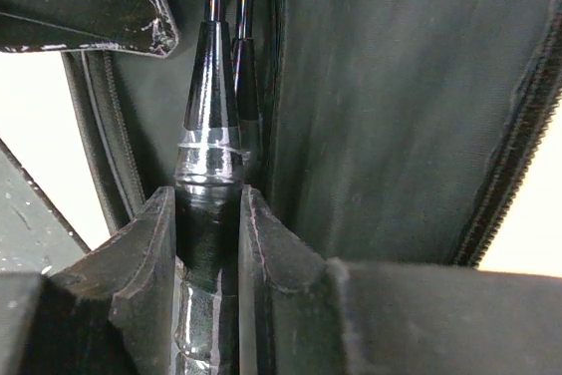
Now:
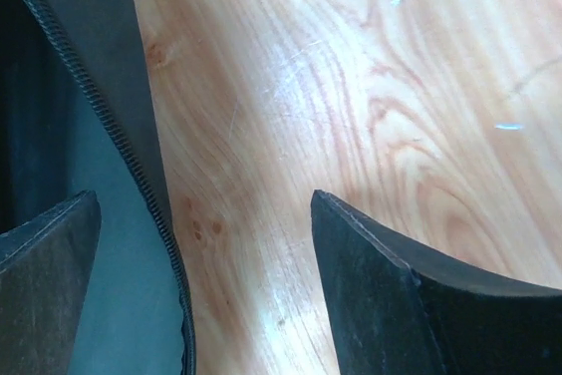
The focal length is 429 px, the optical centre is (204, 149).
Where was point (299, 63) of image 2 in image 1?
out of view
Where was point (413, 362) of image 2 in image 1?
on the gripper
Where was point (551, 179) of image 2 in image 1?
out of view
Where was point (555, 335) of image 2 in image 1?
on the gripper
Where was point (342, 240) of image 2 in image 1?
on the gripper
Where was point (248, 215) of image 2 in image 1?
out of view
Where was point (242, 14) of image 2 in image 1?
out of view
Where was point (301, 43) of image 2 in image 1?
out of view
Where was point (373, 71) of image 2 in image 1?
out of view
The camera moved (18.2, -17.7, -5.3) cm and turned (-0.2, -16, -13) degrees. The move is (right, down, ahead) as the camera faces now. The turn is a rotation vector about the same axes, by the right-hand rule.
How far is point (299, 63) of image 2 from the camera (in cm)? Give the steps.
Match in image 1: out of view, so can't triangulate
Depth by eye ~ 18.8 cm
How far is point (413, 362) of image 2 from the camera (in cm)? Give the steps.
Match in image 1: it moves with the camera, so can't triangulate
Depth by eye ~ 7.5 cm
